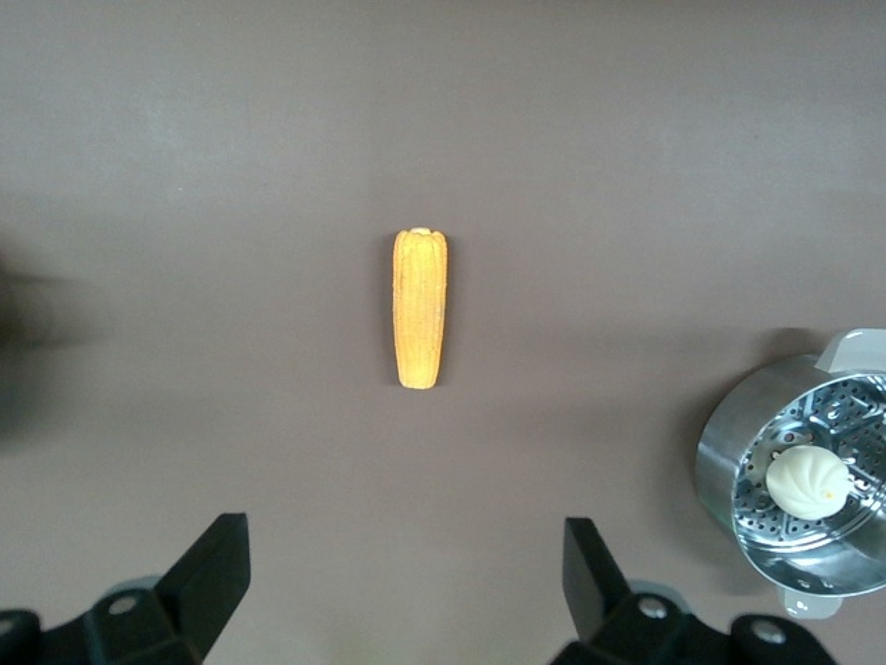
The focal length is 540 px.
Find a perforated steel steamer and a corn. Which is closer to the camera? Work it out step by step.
Perforated steel steamer: pixel (832, 547), depth ≈ 60.8 cm
Corn: pixel (420, 248), depth ≈ 49.1 cm
Compare the depths: 49.1 < 60.8
Closer: corn
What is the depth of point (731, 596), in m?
0.634
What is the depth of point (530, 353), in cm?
56.2
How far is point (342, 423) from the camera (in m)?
0.572
